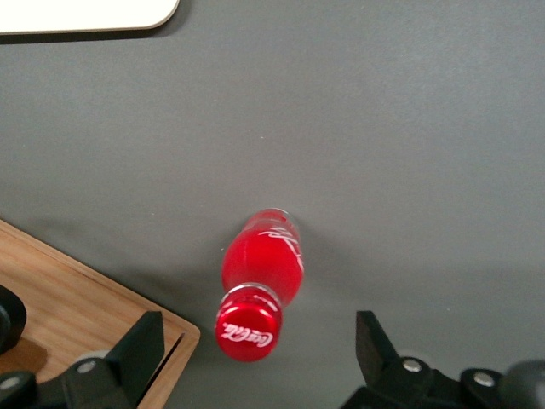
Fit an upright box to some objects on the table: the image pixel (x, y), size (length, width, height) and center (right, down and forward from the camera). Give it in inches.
- red Coca-Cola bottle: [262, 268]; [1.9, 1.7, 6.7]; [-0.2, 1.3, 9.0] in

